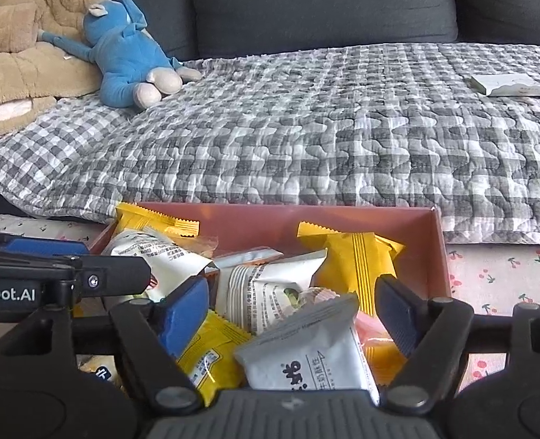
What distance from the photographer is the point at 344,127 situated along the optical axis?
34.8 centimetres

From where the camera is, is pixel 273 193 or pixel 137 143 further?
pixel 137 143

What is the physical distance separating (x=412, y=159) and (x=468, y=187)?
51mm

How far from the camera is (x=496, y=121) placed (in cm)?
30.0

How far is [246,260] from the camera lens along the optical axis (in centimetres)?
24.4

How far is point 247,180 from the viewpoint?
13.63 inches

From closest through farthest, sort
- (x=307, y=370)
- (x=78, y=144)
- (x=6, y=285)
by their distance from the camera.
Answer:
1. (x=6, y=285)
2. (x=307, y=370)
3. (x=78, y=144)

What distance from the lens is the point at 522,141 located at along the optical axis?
10.94 inches

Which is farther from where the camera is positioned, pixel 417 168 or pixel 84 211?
pixel 84 211

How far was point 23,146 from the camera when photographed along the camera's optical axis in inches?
19.39

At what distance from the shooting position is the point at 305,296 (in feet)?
0.662

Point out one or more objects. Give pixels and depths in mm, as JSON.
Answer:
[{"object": "flat grey sachet", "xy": [310, 353], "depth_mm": 158}]

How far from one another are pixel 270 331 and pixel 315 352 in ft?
0.096

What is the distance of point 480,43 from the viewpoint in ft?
2.152

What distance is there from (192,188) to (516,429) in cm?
34.4

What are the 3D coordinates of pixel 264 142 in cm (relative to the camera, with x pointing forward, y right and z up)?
(36.5, -0.5, 7.2)

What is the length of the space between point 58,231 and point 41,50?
551 mm

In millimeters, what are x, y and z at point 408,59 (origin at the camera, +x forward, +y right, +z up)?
(559, 219, 251)
